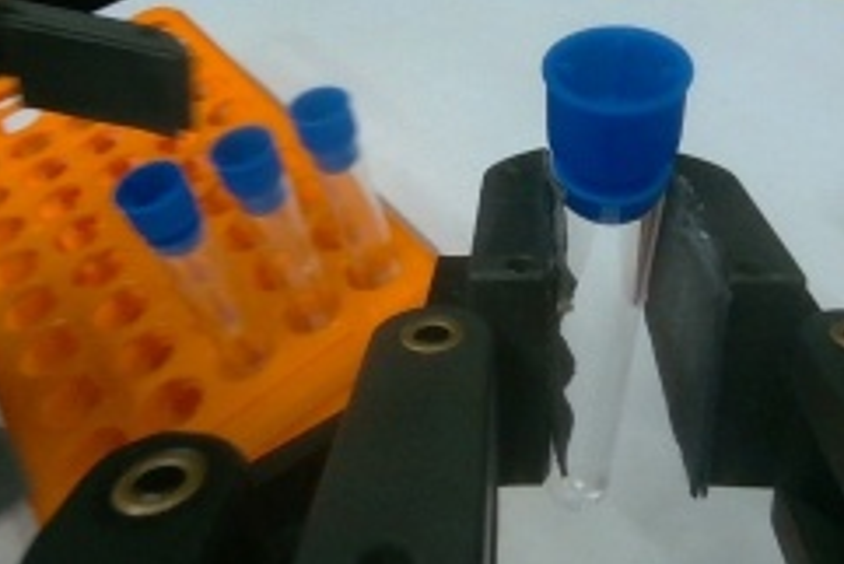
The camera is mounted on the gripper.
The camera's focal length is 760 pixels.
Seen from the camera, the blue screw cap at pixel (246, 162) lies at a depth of 7 inches.
